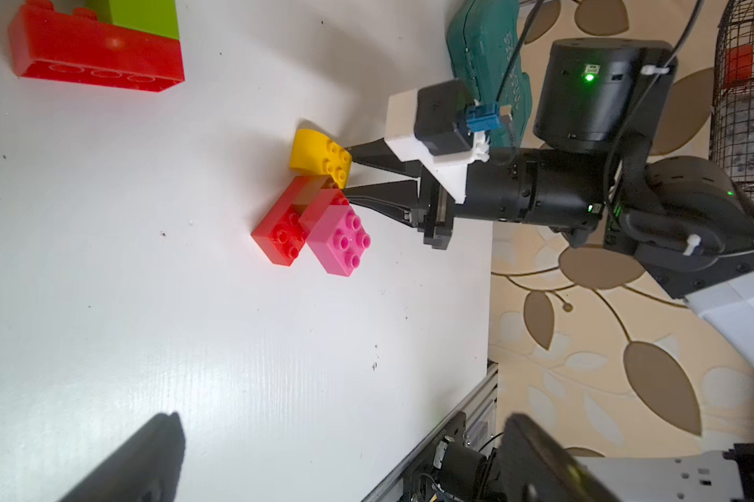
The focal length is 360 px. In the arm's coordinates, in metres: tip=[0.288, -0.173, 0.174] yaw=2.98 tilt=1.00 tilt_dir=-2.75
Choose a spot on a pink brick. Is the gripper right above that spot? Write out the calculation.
Pink brick: pixel (338, 238)
Going straight down, the gripper lands at: (107, 329)
Offset right in the image ≈ 0.118 m
Offset up in the image ≈ 0.043 m
Image right, in the arm's axes = (cos(yaw), sin(yaw)) = (cos(2.98), sin(2.98)) = (-0.987, 0.161)
Image up, in the arm's axes = (-sin(yaw), cos(yaw)) = (-0.161, -0.987)
Move = offset right × image right + offset up × image up = 0.118 × (-0.987, 0.161) + 0.043 × (-0.161, -0.987) = (-0.123, -0.023) m
New position = tip + move = (0.288, -0.173) + (-0.123, -0.023) = (0.165, -0.196) m
Distance to move = √((-0.123)² + (-0.023)²) = 0.125 m
Lined up (within 0.02 m)? 0.125 ≥ 0.02, so no
